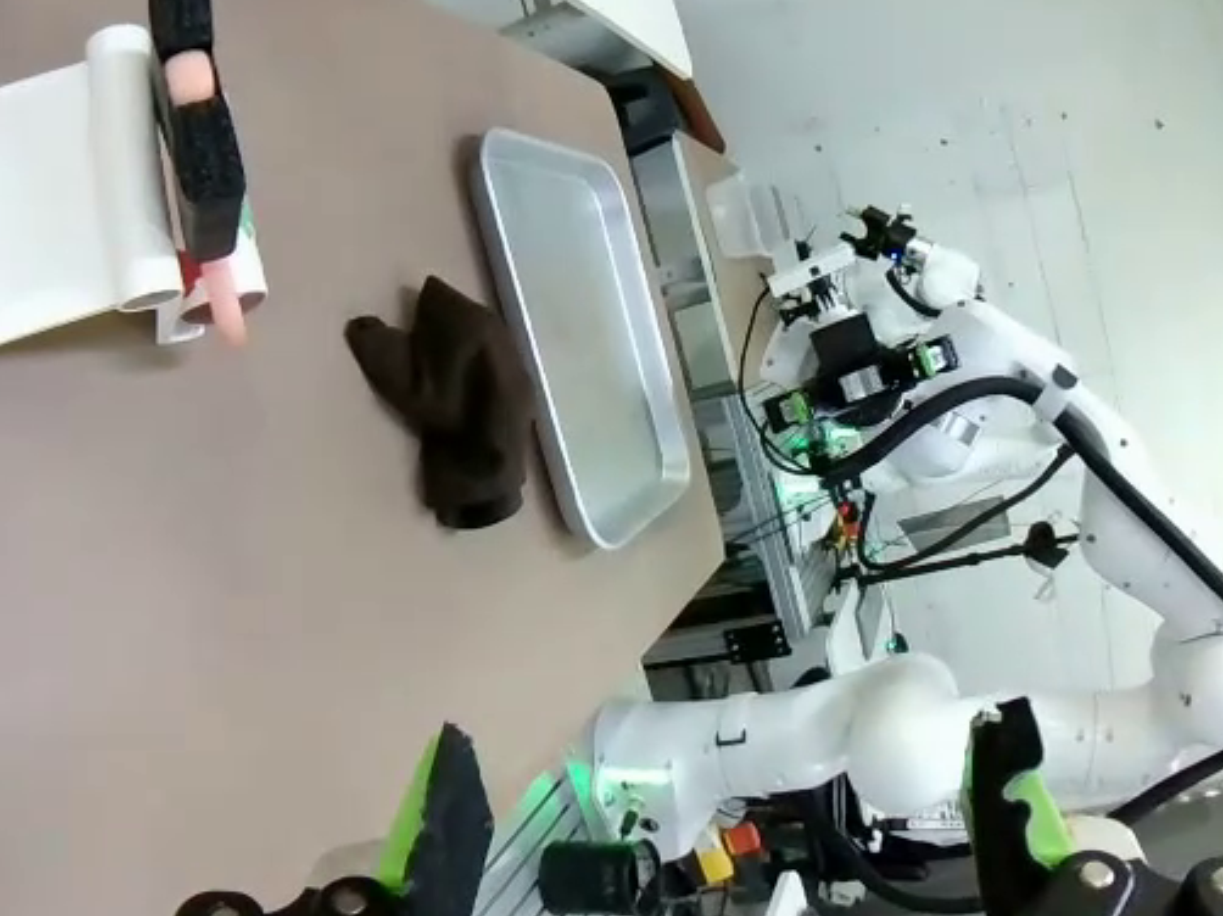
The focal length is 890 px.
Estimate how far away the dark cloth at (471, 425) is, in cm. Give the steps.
Physical size ≈ 14.4 cm
Opposite edges: (415, 311), (513, 510)
Apparent size = sqrt((513 - 415)^2 + (510 - 311)^2) = 222 px
Distance = focal length * physical size / apparent size = 890 * 14.4 / 222 = 57.7 cm
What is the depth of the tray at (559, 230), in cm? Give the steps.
Physical size ≈ 36.6 cm
Opposite edges: (535, 139), (636, 533)
Apparent size = sqrt((636 - 535)^2 + (533 - 139)^2) = 407 px
Distance = focal length * physical size / apparent size = 890 * 36.6 / 407 = 80.0 cm
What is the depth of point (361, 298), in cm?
52.5
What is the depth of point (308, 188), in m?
0.49
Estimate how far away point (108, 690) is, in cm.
30.7
